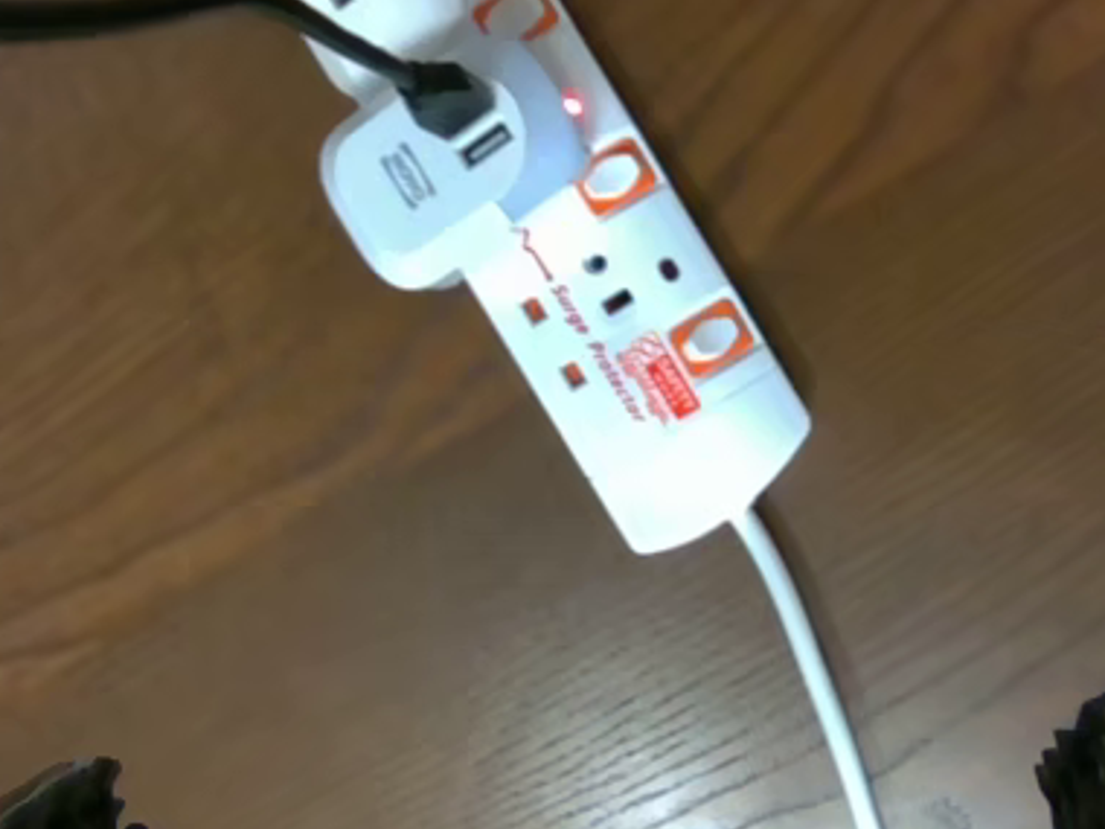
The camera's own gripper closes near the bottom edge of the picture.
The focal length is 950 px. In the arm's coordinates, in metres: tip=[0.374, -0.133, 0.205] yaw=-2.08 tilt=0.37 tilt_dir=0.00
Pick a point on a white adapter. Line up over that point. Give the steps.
White adapter: pixel (533, 207)
Going straight down, the gripper lands at: (673, 522)
Gap right in the picture ≈ -0.037 m
Gap up in the picture ≈ 0.087 m
Picture right, in the arm's axes = (cos(yaw), sin(yaw)) = (cos(-2.08), sin(-2.08)) = (-0.487, -0.873)
Picture up, in the arm's axes = (-sin(yaw), cos(yaw)) = (0.873, -0.487)
Move = gap right × picture right + gap up × picture up = -0.037 × (-0.487, -0.873) + 0.087 × (0.873, -0.487) = (0.094, -0.010) m
New position = tip + move = (0.374, -0.133) + (0.094, -0.010) = (0.468, -0.143) m
Distance to move = √(0.094² + (-0.010)²) = 0.095 m
Lined up before moving (within 0.02 m)? 0.095 ≥ 0.02, so no
